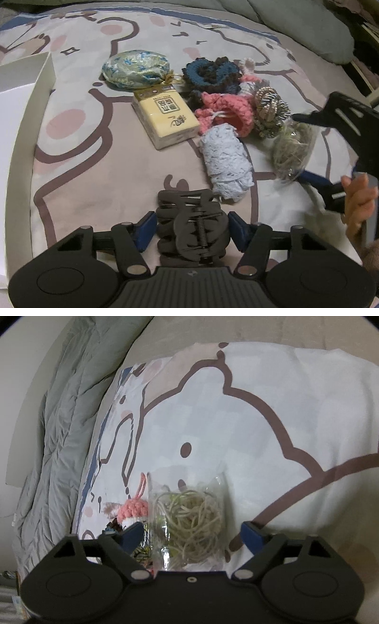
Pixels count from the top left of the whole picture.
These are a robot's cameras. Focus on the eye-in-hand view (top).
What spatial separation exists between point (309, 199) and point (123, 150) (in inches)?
10.08

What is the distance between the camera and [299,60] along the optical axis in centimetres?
49.6

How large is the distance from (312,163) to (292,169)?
8.8 centimetres

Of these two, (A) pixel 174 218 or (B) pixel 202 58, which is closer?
(A) pixel 174 218

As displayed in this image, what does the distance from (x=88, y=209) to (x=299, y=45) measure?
881 mm

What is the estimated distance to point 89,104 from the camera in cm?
20.2

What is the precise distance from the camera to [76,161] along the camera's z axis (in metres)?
0.17

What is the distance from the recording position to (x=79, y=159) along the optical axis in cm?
16.8

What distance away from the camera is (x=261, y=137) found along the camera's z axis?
9.98 inches

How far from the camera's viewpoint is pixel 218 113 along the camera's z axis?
0.718 ft

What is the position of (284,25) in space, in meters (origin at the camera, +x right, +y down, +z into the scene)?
(0.372, -0.535, 0.552)

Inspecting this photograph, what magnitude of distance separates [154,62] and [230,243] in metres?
0.24

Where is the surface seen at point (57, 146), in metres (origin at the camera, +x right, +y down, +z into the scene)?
(-0.142, -0.011, 0.166)

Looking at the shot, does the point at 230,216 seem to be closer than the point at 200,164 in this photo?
Yes

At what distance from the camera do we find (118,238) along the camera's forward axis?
8.2cm

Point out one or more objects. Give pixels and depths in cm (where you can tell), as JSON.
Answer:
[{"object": "cartoon-print sheet", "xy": [92, 164], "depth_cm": 17.0}, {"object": "blue lace roll", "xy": [226, 161]}, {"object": "floral pouch", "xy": [134, 70], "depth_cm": 21.3}, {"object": "grey-green quilt", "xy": [280, 11]}, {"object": "yellow tissue pack", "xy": [166, 118], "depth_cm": 19.3}, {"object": "metal scrubber", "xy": [269, 112], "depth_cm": 19.2}]

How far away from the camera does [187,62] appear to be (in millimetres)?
288

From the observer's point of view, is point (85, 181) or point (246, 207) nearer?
point (85, 181)
